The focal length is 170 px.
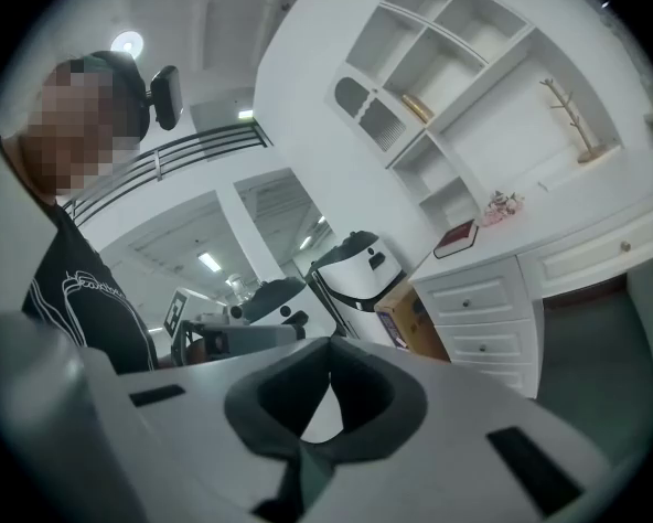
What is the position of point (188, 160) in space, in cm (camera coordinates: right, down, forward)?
(-194.4, -139.7, 172.3)

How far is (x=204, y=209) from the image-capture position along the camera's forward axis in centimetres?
204.0

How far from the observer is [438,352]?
28.53 inches

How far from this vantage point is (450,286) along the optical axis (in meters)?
0.492

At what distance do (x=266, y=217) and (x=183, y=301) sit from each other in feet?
11.207

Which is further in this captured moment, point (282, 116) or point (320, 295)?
point (282, 116)

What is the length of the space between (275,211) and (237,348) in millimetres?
3463

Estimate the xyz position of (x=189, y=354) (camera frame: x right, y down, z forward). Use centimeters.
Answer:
(-13.8, 9.4, 12.8)

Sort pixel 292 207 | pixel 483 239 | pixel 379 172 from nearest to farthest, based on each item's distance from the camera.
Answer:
pixel 483 239 → pixel 379 172 → pixel 292 207

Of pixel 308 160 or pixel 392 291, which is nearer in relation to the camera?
pixel 392 291

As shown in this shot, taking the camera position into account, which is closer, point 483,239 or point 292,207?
point 483,239

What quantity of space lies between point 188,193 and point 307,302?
5.905 ft

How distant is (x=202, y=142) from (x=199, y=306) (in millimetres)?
3021

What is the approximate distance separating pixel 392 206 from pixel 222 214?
2.494 metres

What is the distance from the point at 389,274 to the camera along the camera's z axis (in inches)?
43.43

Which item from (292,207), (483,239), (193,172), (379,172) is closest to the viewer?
(483,239)

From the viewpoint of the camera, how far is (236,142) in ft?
6.752

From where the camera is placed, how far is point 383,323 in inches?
32.34

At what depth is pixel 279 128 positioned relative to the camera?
181.7cm

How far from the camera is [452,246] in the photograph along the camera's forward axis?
1.788 ft

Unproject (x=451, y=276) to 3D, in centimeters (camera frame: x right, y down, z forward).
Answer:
(41.4, 5.1, 47.3)

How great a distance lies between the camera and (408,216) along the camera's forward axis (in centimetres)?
111.7

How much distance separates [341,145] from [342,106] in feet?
1.653
